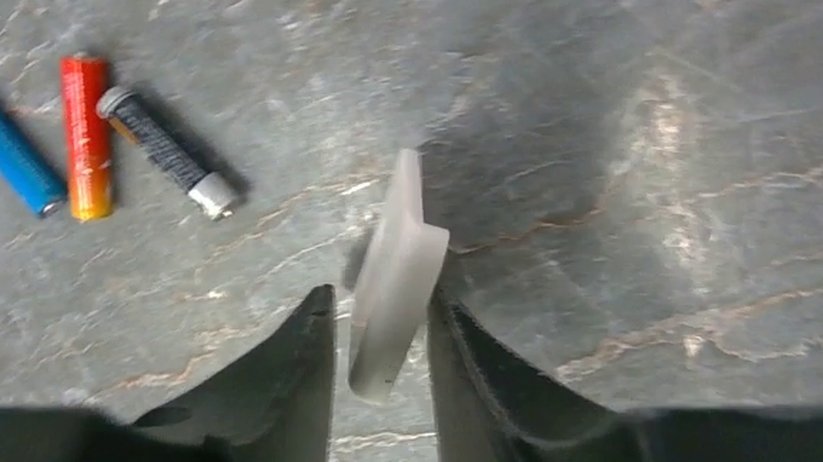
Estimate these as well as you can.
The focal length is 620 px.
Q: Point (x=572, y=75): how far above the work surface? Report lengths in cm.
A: 0.0
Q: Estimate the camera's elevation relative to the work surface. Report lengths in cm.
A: 14.2
